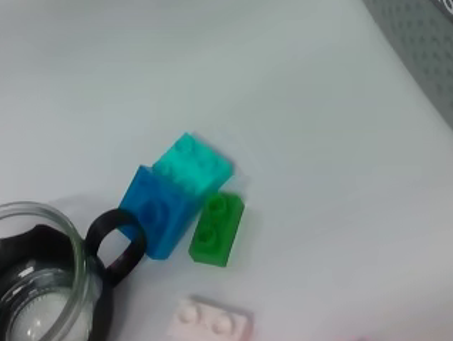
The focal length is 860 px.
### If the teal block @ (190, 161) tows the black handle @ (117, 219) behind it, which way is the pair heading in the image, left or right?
right

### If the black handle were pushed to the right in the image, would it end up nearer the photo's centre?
yes

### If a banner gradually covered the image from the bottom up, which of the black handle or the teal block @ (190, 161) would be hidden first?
the black handle

